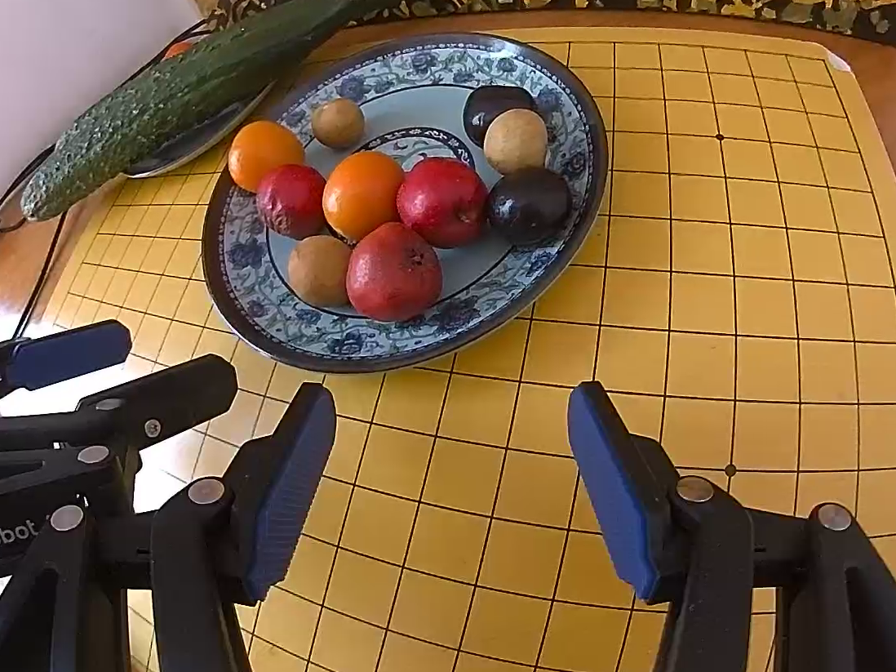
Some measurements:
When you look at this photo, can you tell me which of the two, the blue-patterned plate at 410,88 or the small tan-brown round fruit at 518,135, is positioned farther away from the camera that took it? the blue-patterned plate
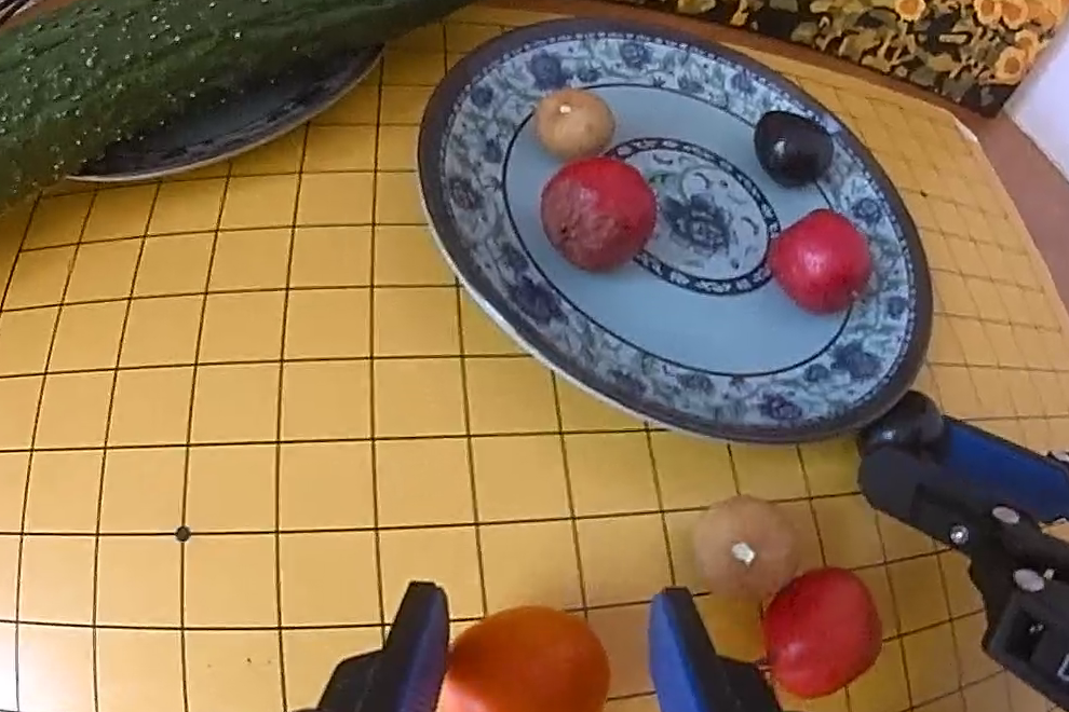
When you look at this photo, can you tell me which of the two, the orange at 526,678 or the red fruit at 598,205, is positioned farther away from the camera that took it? the red fruit
